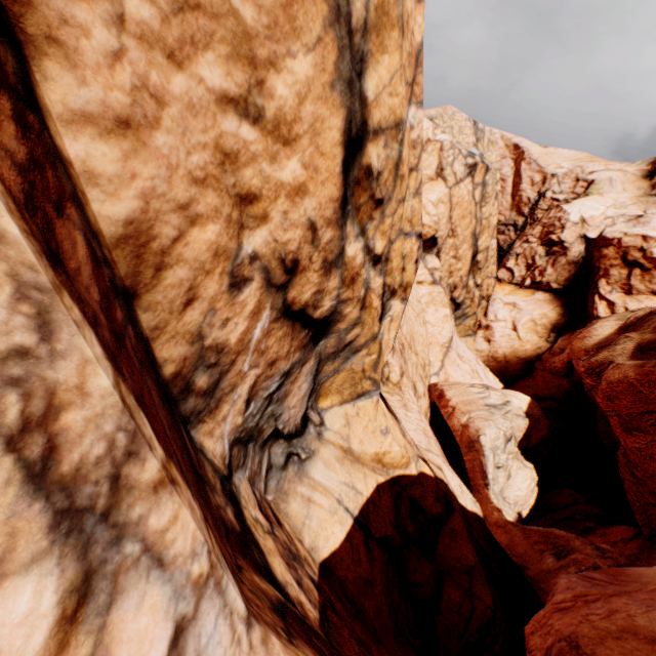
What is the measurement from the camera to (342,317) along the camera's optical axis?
909cm

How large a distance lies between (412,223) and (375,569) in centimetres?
987

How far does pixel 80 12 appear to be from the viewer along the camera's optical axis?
2.76 m

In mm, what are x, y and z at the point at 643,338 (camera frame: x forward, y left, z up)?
(18016, -17312, -591)

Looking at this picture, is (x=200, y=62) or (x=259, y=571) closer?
(x=200, y=62)

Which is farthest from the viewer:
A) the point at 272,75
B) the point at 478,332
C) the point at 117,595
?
the point at 478,332

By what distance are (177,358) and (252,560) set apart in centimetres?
353

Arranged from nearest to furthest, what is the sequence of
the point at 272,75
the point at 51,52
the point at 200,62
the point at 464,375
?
the point at 51,52 < the point at 200,62 < the point at 272,75 < the point at 464,375

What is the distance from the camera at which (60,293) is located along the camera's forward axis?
2191mm

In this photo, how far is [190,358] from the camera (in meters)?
5.15

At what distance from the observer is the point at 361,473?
34.4 feet

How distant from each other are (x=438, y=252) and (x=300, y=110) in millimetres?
23133

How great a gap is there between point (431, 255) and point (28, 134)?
86.6 feet

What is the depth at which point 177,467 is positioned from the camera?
10.0 feet

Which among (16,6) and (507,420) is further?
(507,420)

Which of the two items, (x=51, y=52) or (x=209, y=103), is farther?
(x=209, y=103)

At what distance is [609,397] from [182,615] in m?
20.9

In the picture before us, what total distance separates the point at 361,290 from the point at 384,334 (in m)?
2.51

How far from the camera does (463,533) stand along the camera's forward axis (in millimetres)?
11156

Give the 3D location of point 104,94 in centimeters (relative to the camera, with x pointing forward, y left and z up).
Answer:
(305, 209, 217)

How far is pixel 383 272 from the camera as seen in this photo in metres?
9.82

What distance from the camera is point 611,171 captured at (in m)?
37.5

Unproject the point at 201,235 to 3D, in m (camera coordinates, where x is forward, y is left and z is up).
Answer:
(4.54, 1.75, 1.28)
